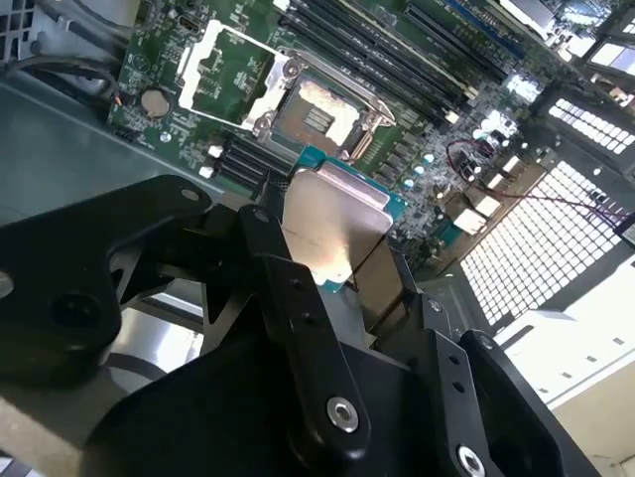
(1) Distance from camera: which is greater, the surface at (271, 258) or the surface at (198, 32)?
Solution: The surface at (198, 32)
(2) Which is the more faraway one, the surface at (367, 37) or the surface at (34, 200)?
Solution: The surface at (367, 37)
(3) How much further from the lens than the surface at (41, 419) is the surface at (25, 124)? Roughly is fine. Spell it out.
Solution: Eight inches
(4) The surface at (569, 186) — depth? Roughly is fine. Spell it out.
Solution: Eleven inches
(5) How much distance lies between the surface at (198, 32) and the surface at (569, 186), point to point? Roughly is fine. Spell it out.
Solution: Eleven inches
